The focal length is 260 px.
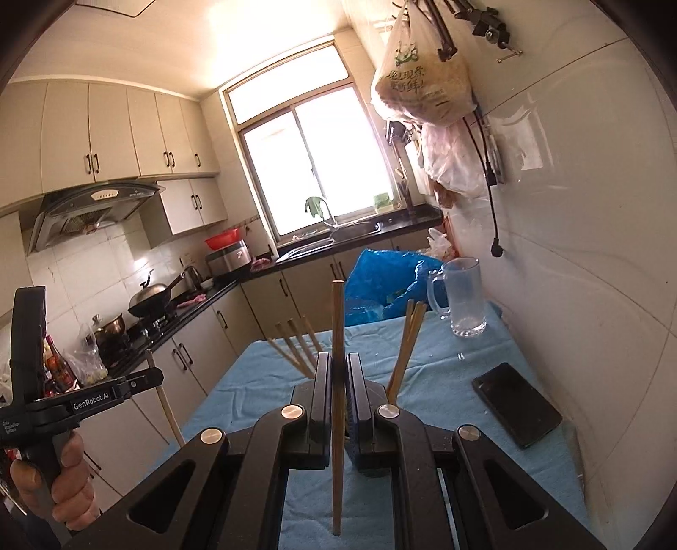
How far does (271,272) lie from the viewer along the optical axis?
1.722 metres

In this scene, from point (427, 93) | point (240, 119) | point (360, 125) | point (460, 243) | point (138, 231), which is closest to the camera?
point (427, 93)

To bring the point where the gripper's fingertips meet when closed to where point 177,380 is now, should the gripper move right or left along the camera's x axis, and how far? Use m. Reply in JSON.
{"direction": "left", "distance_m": 0.783}

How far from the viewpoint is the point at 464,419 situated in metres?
0.311

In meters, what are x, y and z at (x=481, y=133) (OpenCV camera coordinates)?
(0.354, -0.385, 0.462)

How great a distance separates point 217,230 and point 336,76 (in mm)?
1790

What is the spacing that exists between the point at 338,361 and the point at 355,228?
1573mm

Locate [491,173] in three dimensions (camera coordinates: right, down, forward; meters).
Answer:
(0.382, -0.291, 0.498)

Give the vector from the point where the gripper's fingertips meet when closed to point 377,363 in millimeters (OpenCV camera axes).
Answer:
(88, 109, 389)

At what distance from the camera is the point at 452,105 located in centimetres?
41.3

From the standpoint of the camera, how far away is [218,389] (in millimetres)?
588

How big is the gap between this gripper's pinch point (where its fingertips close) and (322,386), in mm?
34

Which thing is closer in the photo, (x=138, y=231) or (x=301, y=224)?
(x=138, y=231)

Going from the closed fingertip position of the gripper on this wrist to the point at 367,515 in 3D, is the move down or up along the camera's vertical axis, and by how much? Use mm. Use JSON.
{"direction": "down", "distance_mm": 230}

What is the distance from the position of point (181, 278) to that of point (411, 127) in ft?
4.362

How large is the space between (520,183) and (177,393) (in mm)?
1518

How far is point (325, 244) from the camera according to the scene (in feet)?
5.776

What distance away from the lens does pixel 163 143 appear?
4.469 ft

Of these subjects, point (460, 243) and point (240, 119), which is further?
point (240, 119)

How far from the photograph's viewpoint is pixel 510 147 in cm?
38.2

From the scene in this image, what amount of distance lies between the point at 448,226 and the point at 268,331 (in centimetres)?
144.8

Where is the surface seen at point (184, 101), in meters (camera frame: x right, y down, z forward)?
(-1.347, -1.734, 1.571)

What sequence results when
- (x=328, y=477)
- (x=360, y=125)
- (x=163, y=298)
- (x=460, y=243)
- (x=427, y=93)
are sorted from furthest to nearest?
(x=360, y=125) > (x=163, y=298) > (x=460, y=243) > (x=427, y=93) > (x=328, y=477)

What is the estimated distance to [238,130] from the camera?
195.7 centimetres

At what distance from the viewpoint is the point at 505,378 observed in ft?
1.093

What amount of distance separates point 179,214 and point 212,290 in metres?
0.636

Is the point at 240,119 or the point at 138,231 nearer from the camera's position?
the point at 138,231
